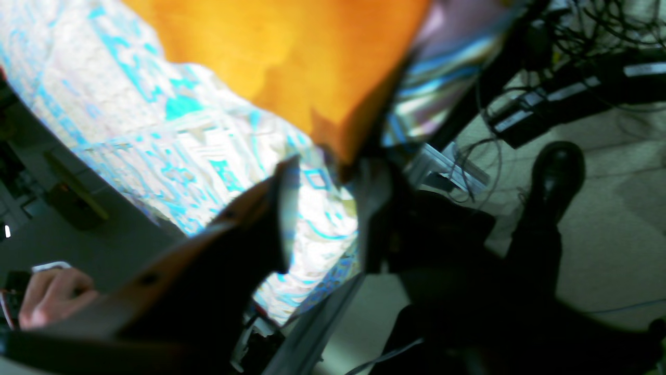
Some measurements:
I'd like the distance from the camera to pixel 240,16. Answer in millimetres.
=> 105
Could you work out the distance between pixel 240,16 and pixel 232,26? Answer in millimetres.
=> 7
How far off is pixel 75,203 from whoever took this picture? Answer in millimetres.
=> 2003
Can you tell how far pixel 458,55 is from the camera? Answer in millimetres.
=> 77
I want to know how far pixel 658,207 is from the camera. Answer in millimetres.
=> 715
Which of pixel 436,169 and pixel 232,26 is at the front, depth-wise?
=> pixel 232,26
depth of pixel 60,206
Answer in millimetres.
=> 1994
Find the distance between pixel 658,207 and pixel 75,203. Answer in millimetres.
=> 3011
